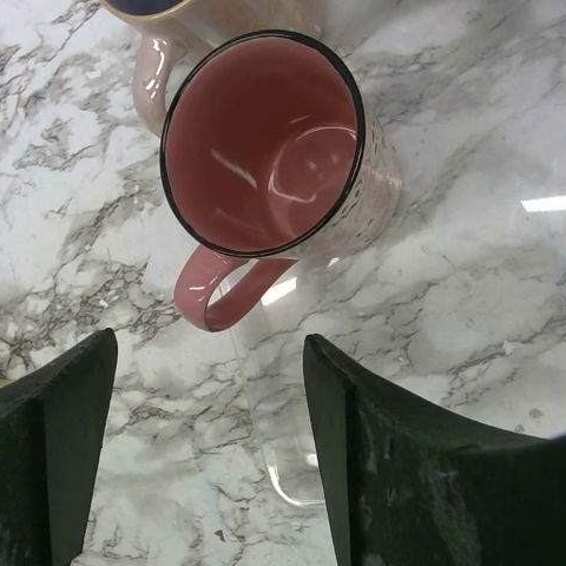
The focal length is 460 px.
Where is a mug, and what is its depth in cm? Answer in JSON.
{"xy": [281, 176], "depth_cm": 28.7}
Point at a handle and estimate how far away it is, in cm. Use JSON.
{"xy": [206, 268], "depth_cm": 19.9}
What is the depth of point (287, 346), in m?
0.31
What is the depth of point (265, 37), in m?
0.17
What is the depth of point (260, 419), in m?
0.32
